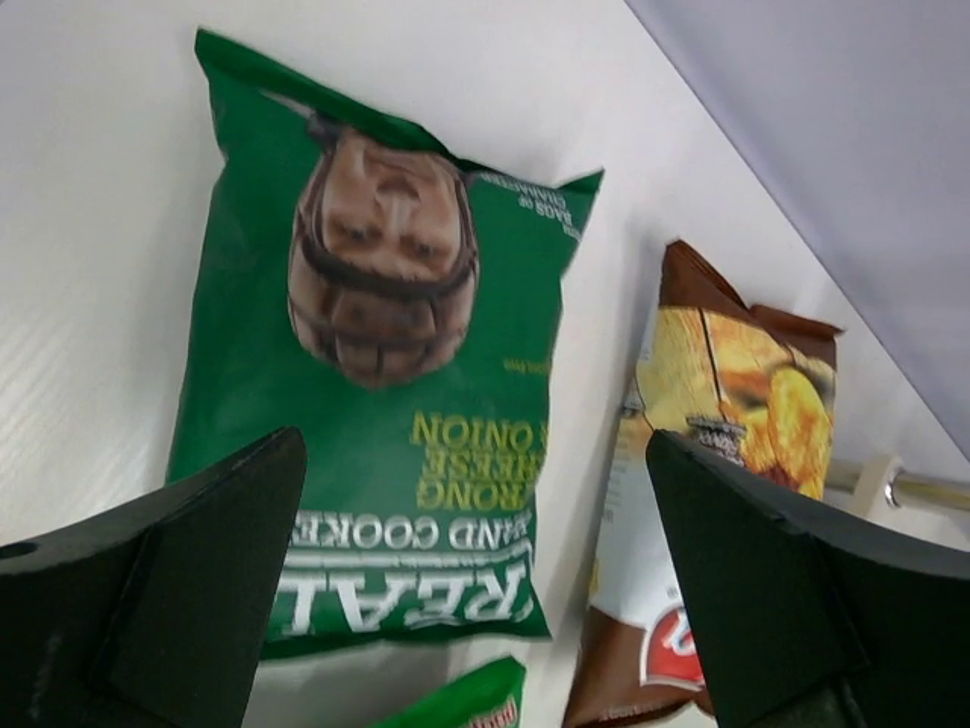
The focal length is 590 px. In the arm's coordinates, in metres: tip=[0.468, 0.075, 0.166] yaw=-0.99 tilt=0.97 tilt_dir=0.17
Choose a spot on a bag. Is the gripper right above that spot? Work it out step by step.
Bag: at (732, 375)
Where the gripper would land: (361, 416)
Offset right in the picture ≈ 0.210 m
Offset up in the picture ≈ 0.015 m
Picture right, in the arm's axes = (cos(yaw), sin(yaw)) = (cos(-0.99), sin(-0.99)) = (0.549, -0.836)
Picture up, in the arm's axes = (-sin(yaw), cos(yaw)) = (0.836, 0.549)
Move = offset right · picture right + offset up · picture up = 0.210 · (0.549, -0.836) + 0.015 · (0.836, 0.549) = (0.128, -0.167) m
Goal = tip + move = (0.468, 0.075) + (0.128, -0.167) = (0.596, -0.092) m
Length of the move = √(0.128² + (-0.167)²) = 0.210 m
Lined up (within 0.02 m)? 0.210 ≥ 0.02, so no
